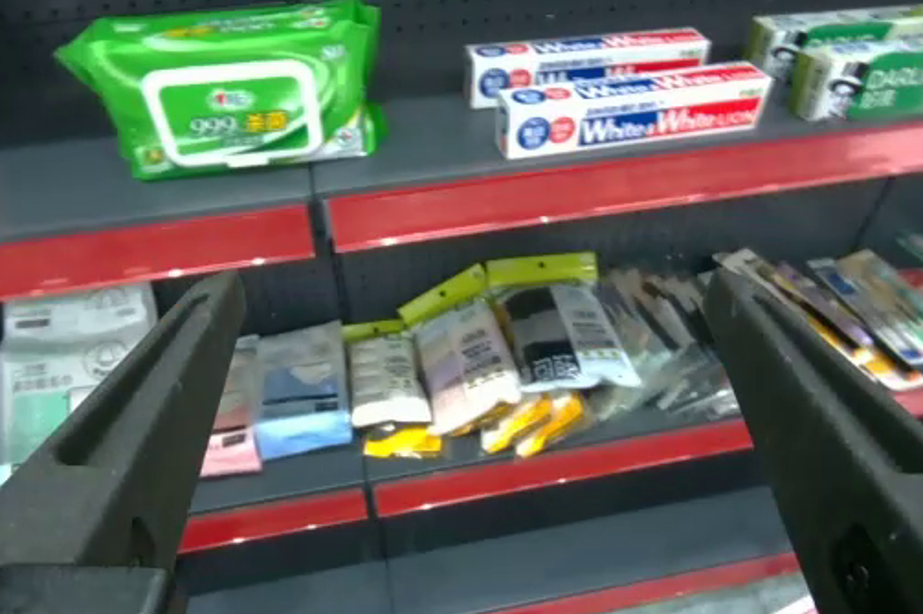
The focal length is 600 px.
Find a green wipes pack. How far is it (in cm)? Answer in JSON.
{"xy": [228, 88], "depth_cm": 41.2}
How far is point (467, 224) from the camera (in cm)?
45.2
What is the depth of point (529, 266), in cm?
84.3
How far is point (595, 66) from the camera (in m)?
0.511
